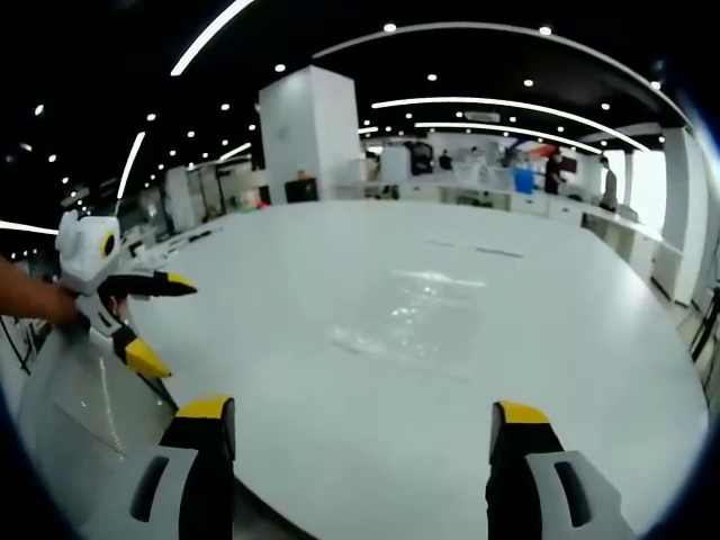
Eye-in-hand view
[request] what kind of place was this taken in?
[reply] a large indoor workspace with a black ceiling
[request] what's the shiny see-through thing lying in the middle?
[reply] a piece of clear plastic
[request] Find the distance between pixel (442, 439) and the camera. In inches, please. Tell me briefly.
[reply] Somewhere near 6 inches.
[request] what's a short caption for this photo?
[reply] gripper's view over a mostly bare table
